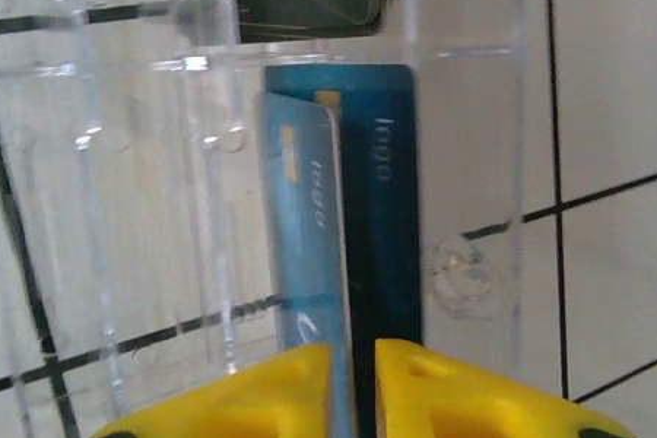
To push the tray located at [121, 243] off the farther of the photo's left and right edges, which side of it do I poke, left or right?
left
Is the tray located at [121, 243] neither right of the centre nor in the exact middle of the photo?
yes
